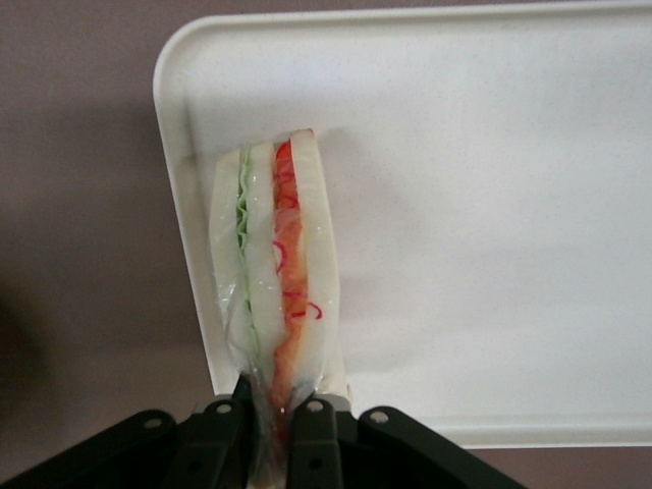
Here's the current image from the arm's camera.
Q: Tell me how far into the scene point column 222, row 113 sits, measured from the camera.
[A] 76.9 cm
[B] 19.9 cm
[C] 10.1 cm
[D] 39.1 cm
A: B
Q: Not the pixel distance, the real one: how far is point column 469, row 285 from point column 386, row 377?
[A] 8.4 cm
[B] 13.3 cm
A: A
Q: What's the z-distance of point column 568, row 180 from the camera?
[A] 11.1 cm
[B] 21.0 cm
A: B
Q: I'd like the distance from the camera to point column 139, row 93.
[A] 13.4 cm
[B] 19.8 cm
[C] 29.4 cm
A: B
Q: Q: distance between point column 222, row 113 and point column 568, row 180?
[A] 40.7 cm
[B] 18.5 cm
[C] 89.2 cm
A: B
